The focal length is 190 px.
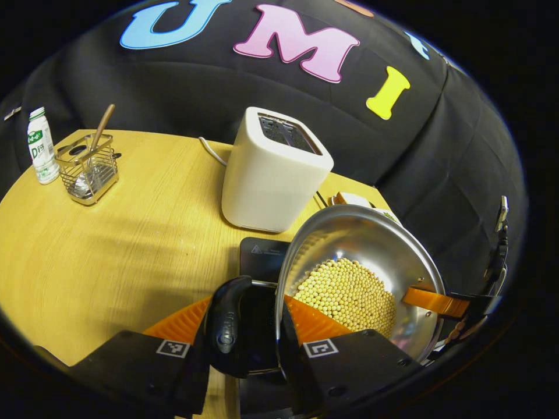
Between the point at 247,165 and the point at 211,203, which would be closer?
the point at 247,165

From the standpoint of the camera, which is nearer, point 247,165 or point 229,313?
point 229,313

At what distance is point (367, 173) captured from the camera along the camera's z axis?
827mm

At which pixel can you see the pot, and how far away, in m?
(361, 273), 0.232 m

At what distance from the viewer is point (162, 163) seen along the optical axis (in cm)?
34.4

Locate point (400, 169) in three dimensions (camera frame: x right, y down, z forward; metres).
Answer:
(0.669, -0.241, 0.834)

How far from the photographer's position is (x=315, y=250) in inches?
8.29

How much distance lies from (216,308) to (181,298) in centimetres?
13.2

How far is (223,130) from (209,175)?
25.4 cm

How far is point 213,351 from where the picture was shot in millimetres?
63

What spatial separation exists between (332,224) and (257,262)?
0.097 metres

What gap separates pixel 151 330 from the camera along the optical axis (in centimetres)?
6.0

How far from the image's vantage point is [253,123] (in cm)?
24.7

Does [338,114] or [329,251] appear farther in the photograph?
[338,114]

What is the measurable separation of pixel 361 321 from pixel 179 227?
299 mm

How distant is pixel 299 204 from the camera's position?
0.909 ft

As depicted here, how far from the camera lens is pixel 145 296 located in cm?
15.8

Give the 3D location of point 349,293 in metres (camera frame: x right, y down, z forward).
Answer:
(0.091, 0.115, 0.198)
